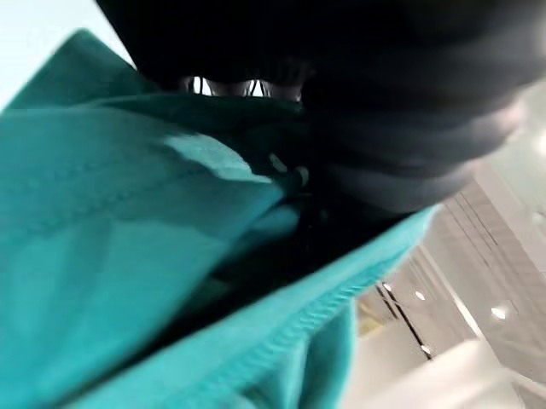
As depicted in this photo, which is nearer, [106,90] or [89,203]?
[89,203]

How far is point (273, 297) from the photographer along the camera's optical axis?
0.062 m

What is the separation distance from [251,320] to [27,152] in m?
0.070

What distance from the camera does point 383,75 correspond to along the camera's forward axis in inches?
2.25

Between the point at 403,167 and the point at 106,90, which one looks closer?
the point at 403,167

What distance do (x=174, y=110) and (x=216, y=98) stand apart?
0.62 inches

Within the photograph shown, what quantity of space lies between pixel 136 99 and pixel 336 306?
0.295 feet

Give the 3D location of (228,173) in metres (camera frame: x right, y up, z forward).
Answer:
(-0.015, 0.014, 0.079)

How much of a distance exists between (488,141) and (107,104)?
10.6 cm

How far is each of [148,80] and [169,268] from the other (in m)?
0.078

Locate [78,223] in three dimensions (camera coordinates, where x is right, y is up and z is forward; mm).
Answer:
(-47, -1, 63)

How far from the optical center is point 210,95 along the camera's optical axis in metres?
0.097

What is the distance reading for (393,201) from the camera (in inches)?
2.93

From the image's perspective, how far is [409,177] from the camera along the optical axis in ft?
0.229

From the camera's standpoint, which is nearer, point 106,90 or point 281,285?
point 281,285

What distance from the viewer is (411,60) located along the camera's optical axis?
0.053m

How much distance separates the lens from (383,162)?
0.067 meters

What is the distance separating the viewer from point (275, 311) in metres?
0.061

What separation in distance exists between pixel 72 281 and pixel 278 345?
1.91 inches

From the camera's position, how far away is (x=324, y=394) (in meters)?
0.078

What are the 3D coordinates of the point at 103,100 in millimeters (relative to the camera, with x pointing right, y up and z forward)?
(-55, 38, 84)
